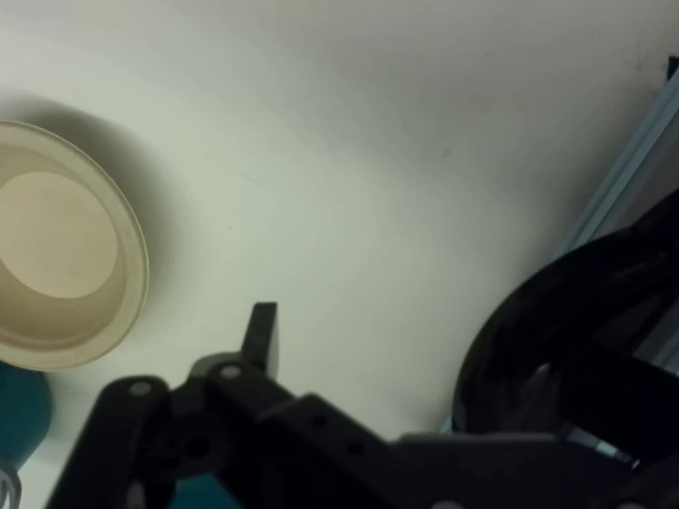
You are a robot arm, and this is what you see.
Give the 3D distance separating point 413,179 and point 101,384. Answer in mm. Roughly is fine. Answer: approx. 271 mm
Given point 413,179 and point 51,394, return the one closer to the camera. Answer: point 413,179
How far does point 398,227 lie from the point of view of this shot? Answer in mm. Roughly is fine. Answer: approx. 322 mm
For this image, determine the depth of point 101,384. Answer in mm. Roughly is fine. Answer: approx. 378 mm
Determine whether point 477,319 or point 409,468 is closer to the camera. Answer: point 409,468
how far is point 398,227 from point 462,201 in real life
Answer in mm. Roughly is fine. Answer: approx. 41 mm
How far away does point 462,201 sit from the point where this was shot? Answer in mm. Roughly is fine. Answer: approx. 314 mm
